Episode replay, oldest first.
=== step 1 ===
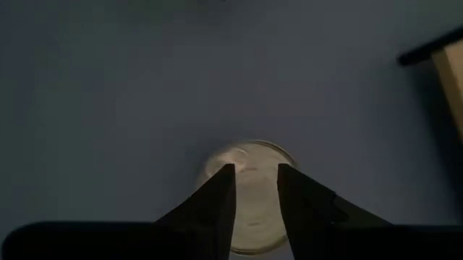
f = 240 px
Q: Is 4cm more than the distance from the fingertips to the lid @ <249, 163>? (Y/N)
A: N
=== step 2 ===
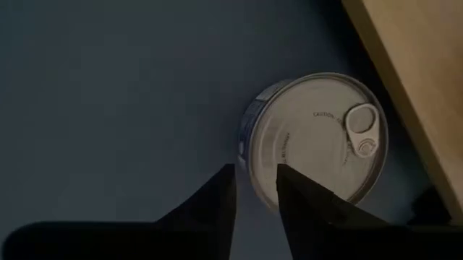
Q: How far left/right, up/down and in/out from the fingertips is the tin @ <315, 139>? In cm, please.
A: Right: 3.5cm / up: 0.7cm / forward: 2.4cm
